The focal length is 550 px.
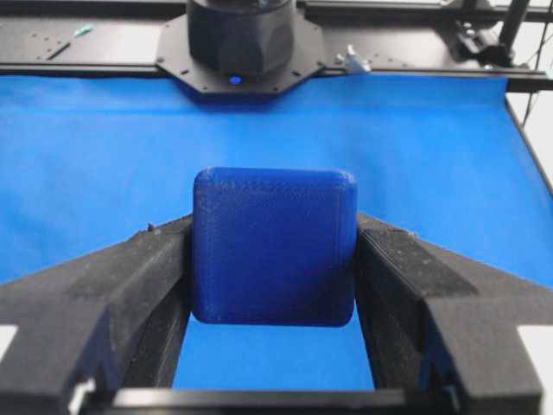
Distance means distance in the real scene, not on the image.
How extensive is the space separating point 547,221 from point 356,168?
0.594 ft

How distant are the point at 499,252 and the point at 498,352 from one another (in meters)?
0.422

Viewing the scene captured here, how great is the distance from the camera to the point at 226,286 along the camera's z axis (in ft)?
0.489

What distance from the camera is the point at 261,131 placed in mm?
574

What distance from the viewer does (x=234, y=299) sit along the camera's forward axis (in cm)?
14.9

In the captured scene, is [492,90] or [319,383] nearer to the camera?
[319,383]

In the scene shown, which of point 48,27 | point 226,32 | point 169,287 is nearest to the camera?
point 169,287

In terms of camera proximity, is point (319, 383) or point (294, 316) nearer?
point (294, 316)

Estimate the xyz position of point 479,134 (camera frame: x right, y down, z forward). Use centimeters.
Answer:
(22.7, -7.4, 58.5)

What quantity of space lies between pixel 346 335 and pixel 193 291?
28.7 centimetres

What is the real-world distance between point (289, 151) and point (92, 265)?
1.486 feet

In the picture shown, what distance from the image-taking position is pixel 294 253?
149mm

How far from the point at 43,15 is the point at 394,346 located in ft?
2.419

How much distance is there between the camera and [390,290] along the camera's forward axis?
11.7 centimetres

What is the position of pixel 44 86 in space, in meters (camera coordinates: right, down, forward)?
(-0.244, -0.130, 0.602)

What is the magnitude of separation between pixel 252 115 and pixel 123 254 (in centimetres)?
48.5

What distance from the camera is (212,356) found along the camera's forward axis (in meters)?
0.400

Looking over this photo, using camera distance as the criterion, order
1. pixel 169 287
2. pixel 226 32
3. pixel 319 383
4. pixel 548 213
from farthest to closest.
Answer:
pixel 226 32, pixel 548 213, pixel 319 383, pixel 169 287

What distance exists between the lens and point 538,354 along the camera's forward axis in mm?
88

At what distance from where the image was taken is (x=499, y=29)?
74.6 centimetres

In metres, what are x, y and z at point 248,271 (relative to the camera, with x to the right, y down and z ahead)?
(-0.005, 0.018, 0.149)

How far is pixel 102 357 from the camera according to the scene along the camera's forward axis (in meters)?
0.095

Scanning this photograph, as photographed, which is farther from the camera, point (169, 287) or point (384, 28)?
point (384, 28)
